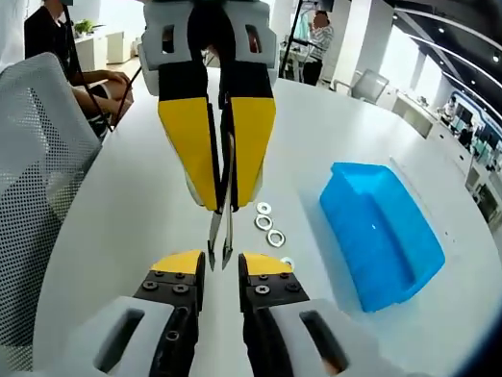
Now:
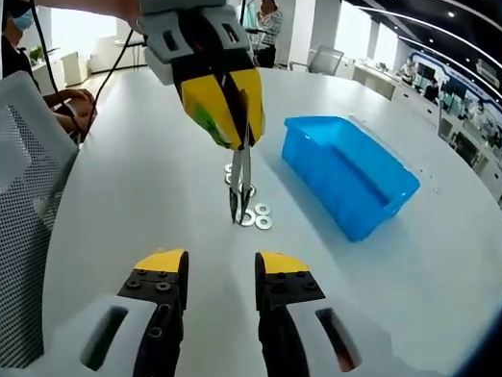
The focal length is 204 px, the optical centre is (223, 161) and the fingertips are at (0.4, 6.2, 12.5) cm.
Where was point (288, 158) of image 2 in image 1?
[326, 206]
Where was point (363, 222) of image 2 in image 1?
[382, 296]
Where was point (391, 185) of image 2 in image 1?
[418, 252]
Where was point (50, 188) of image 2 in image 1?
[67, 179]
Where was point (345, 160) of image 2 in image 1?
[381, 217]
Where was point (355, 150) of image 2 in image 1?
[392, 206]
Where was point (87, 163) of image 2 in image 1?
[108, 162]
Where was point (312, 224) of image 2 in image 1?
[330, 283]
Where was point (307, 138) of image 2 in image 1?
[349, 188]
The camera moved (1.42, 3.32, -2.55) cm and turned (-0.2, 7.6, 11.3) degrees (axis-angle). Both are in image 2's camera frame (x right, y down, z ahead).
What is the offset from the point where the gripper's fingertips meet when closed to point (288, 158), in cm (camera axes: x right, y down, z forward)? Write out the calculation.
Same point in image 1: (326, 206)
Lens distortion: too large to triangulate
Depth by eye ~ 25.2 cm
Right of the camera ~ 8.4 cm
Down from the camera ~ -0.4 cm
From the fingertips = (right, down, depth) - fingertips = (8.4, -0.4, 25.2) - (0.4, 6.2, 12.5) = (8.0, -6.6, 12.7) cm
Is that point where the fingertips would close? no
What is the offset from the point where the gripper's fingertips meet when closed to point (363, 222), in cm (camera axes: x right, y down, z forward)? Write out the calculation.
Same point in image 1: (382, 296)
Lens distortion: too large to triangulate
Depth by eye ~ 14.4 cm
Right of the camera ~ 12.5 cm
Down from the camera ~ 5.5 cm
From the fingertips = (right, down, depth) - fingertips = (12.5, 5.5, 14.4) - (0.4, 6.2, 12.5) = (12.1, -0.7, 1.9) cm
Is that point where the fingertips would close? no
